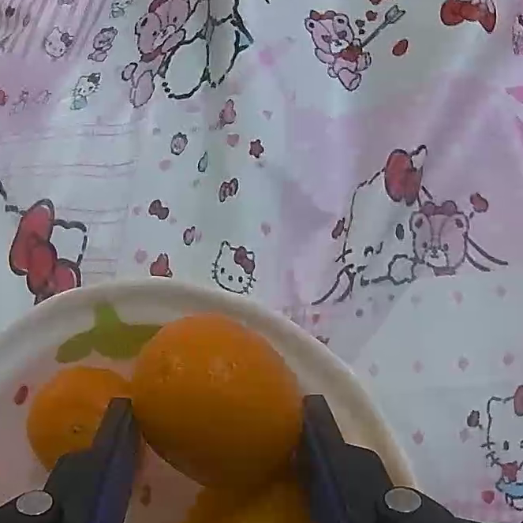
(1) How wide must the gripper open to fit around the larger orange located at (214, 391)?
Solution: The larger orange located at (214, 391) measures 4.1 cm across.
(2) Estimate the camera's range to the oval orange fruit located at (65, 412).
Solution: Looking through the camera, the oval orange fruit located at (65, 412) is about 15.9 cm away.
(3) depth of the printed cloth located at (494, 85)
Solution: The z-distance from the camera to the printed cloth located at (494, 85) is 16.4 cm.
